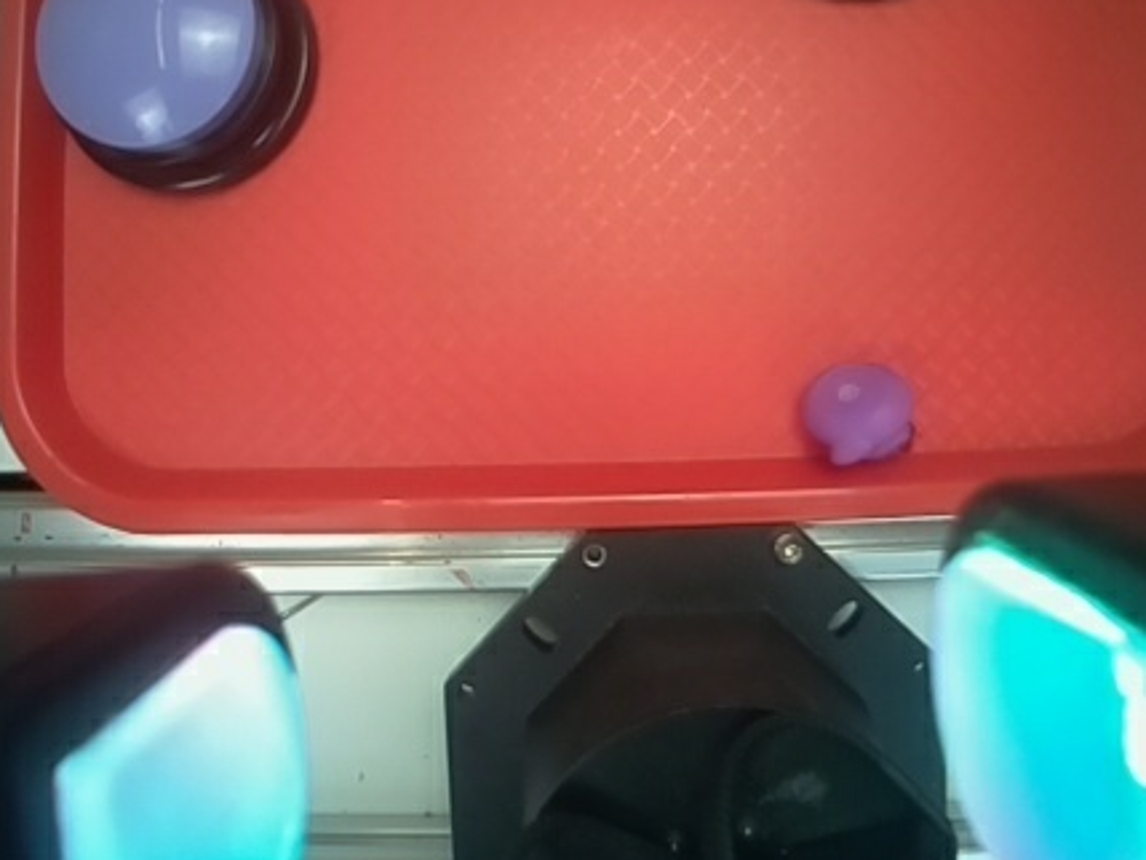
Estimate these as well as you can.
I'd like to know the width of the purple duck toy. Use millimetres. 33 millimeters
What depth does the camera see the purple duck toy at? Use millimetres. 271 millimeters
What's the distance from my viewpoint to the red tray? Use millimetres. 293 millimeters
